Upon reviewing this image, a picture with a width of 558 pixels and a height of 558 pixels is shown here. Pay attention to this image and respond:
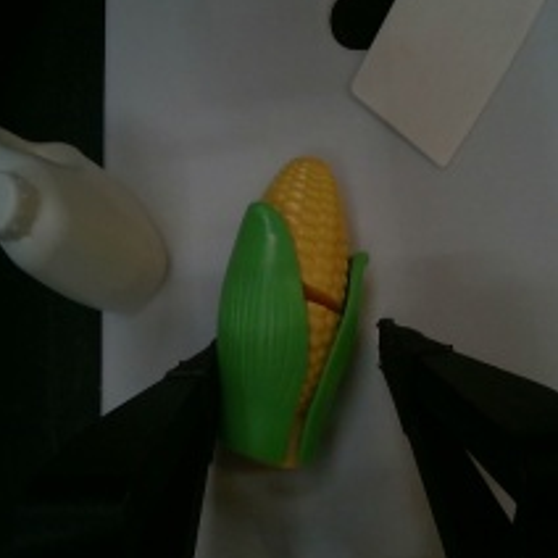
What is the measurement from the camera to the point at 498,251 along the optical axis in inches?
6.15

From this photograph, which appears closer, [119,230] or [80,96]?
[119,230]

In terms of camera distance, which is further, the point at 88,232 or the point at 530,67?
the point at 530,67

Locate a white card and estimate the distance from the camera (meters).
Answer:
[459, 64], 0.164 meters

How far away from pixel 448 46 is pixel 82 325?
0.168 m

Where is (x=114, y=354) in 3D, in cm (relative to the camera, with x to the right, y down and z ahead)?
(-6.3, 2.2, 15.9)

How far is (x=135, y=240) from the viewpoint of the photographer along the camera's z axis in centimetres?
14.2

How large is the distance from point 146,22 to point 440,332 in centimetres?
15.1

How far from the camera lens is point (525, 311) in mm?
153

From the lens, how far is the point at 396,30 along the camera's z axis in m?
0.166

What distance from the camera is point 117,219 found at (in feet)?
0.438

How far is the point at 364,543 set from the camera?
0.487 ft

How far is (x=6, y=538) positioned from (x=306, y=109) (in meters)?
0.167

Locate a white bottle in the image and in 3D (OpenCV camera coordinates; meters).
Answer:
(67, 209), at (-0.056, -0.014, 0.112)

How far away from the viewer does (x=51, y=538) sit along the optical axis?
0.230 feet

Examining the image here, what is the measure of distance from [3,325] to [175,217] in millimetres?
74

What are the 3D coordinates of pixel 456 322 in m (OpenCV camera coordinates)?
(0.068, 0.012, 0.154)

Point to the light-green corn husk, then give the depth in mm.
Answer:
(267, 340), 121 mm

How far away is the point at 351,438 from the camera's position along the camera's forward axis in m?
0.152

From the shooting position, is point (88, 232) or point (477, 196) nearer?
point (88, 232)

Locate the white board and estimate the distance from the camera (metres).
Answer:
(193, 103), 0.168 metres
